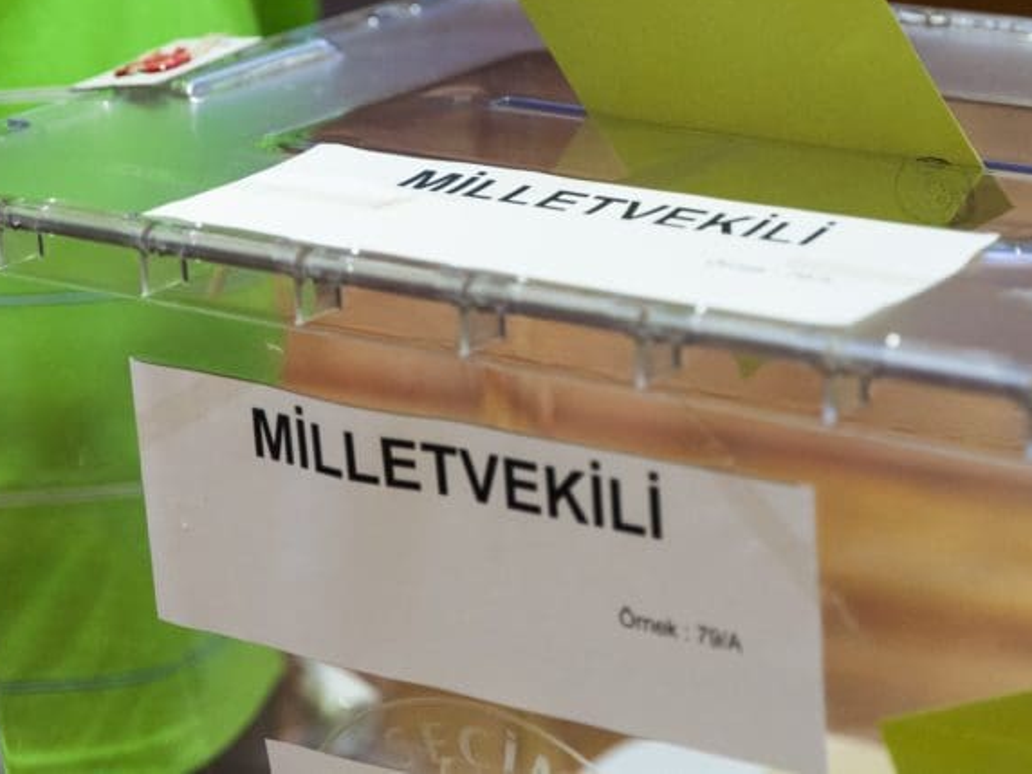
how long is the white label on ballot box lid seen at (592, 235) actually, not in the image
Answer in a sentence. Answer: At its longest, the white label on ballot box lid seen at (592, 235) measures roughly 25.5 centimetres.
Depth reading at the white label on ballot box lid seen at (592, 235)? Answer in a sentence. Answer: Along the camera's viewing axis, the white label on ballot box lid seen at (592, 235) is 114.0 centimetres out.
